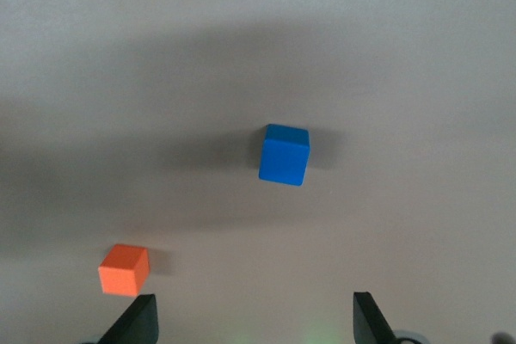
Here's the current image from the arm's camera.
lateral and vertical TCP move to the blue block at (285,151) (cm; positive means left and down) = [-2.2, -6.4]
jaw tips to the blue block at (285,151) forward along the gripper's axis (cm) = 20.0
